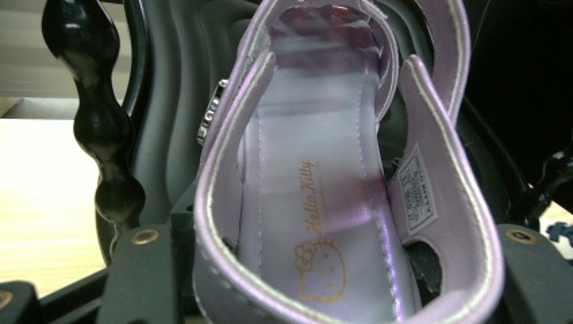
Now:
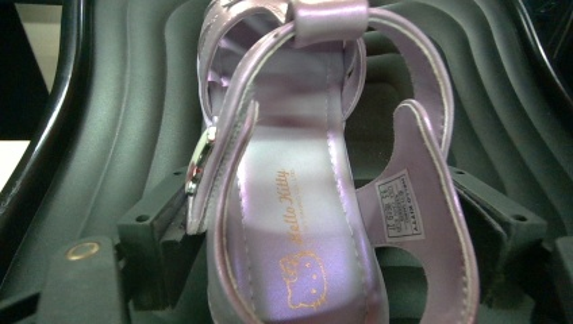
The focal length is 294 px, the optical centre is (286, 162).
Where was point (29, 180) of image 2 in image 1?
[134, 109]
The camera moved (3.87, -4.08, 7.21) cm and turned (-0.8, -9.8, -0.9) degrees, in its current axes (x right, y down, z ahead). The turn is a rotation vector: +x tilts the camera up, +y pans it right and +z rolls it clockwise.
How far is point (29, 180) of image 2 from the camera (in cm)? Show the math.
Match in image 1: (134, 109)
Lens distortion: small
Corrected for the turn = (134, 109) rotated by (0.8, 9.8, 0.9) degrees = (194, 107)
Shift in x = 194 - 29 = 165 px
Pixels from centre = 194 - 286 = -92 px
Depth = (focal length × move right - pixels from centre × move ahead) / shift = (294 × 3.87 - (-92) × 7.21) / 165 = (1137.78 - (-663.32)) / 165 = 1801.1 / 165 = 10.9 cm
